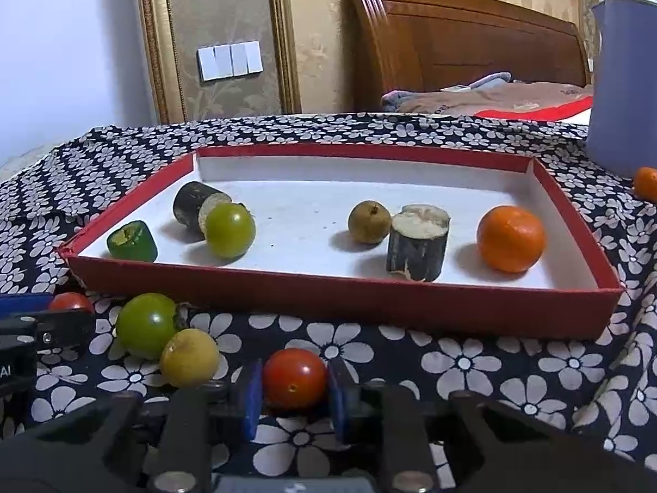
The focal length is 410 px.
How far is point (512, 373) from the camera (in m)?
0.162
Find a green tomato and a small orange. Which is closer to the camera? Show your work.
Green tomato: at (228, 230), depth ~ 24.9 cm
Small orange: at (509, 233), depth ~ 20.8 cm
Comparison: 20.8 < 24.9
Closer to the camera: small orange
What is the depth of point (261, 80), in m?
1.046
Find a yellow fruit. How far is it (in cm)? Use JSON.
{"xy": [189, 358], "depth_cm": 17.2}
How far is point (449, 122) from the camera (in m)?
0.508
